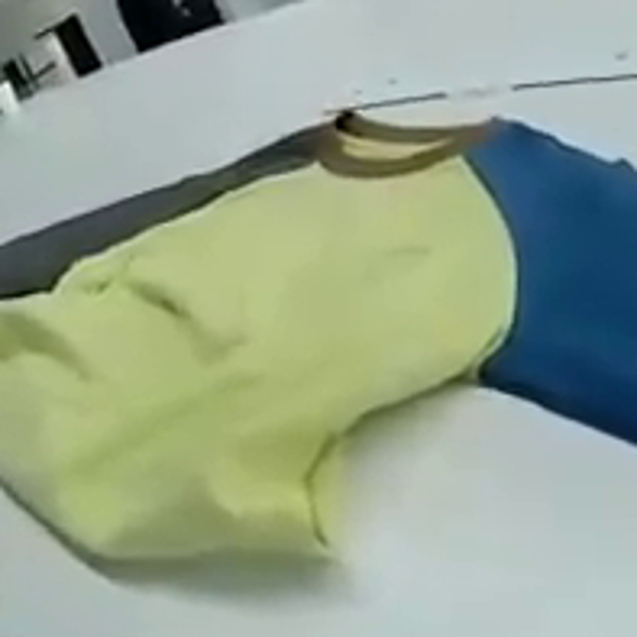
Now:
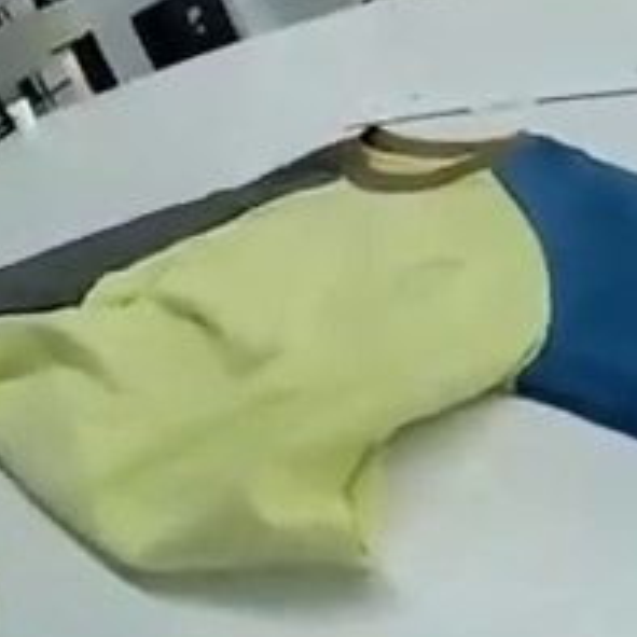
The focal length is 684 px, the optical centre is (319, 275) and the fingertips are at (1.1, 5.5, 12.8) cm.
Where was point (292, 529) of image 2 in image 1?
[252, 517]
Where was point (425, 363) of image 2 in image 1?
[388, 351]
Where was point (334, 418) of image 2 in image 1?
[297, 405]
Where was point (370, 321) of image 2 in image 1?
[336, 308]
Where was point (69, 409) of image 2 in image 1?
[39, 395]
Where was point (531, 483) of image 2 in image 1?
[493, 474]
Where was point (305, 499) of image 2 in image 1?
[264, 487]
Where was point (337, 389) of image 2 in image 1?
[301, 376]
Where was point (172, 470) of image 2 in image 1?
[135, 457]
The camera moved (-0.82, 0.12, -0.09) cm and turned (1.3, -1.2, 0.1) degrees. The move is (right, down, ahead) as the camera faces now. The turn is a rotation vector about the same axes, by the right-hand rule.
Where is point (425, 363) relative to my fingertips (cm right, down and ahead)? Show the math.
Same point in image 1: (388, 351)
Lens distortion: small
Without the rotation = (388, 351) rotated by (-1.3, 1.2, -0.1) degrees = (403, 367)
Shift in x = 403 - 425 = -22 px
Pixels from centre = 403 - 319 = 84 px
Depth = (focal length · move right - pixels from centre · move ahead) / shift = (684 · (-0.82) - 84 · (-0.09)) / (-22) = (-560.88 - (-7.56)) / (-22) = -553.32 / (-22) = 25.2 cm
Right of the camera = (x - centre x) · depth / focal length = (425 - 319) · 25.2 / 684 = 3.9 cm
Down from the camera = (y - centre y) · depth / focal length = (363 - 275) · 25.2 / 684 = 3.2 cm
Offset = (right, down, depth) - fingertips = (3.9, 3.2, 25.2) - (1.1, 5.5, 12.8) = (2.8, -2.3, 12.4) cm
Would the fingertips close on that exact spot? no
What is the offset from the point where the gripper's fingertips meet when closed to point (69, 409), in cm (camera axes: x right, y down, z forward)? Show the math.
Same point in image 1: (39, 395)
Lens distortion: too large to triangulate
Estimated depth ≈ 32.0 cm
Right of the camera ≈ -12.4 cm
Down from the camera ≈ 6.6 cm
Offset = (right, down, depth) - fingertips = (-12.4, 6.6, 32.0) - (1.1, 5.5, 12.8) = (-13.5, 1.1, 19.2) cm
Would the fingertips close on that exact spot? no
